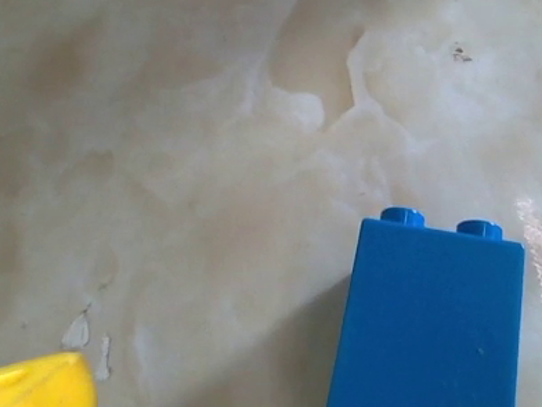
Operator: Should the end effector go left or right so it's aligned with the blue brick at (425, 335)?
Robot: Right.
